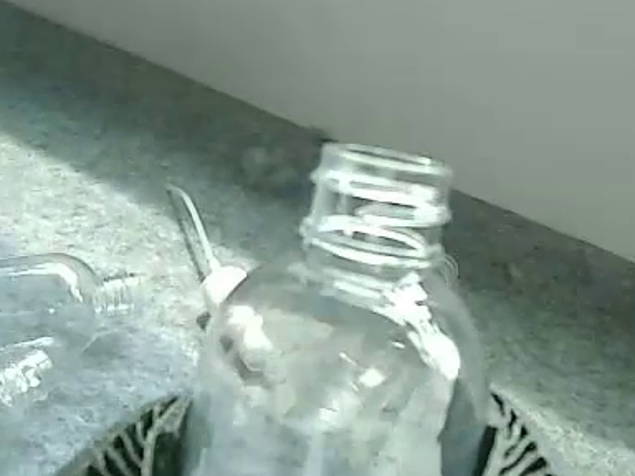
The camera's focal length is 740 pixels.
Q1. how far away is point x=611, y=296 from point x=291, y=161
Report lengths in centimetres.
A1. Estimated: 20.7 centimeters.

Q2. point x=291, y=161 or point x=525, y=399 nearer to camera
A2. It's point x=525, y=399.

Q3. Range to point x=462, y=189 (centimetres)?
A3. I'd say 49.4 centimeters.

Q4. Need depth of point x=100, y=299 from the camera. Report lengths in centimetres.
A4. It's 29.0 centimeters away.

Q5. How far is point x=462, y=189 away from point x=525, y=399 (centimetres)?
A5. Around 19.7 centimeters.

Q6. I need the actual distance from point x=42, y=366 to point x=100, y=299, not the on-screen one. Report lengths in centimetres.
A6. That's roughly 3.3 centimeters.

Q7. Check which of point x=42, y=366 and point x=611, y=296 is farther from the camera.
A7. Point x=611, y=296 is the farther one.

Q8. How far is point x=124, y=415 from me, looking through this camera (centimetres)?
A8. I'd say 27.5 centimeters.

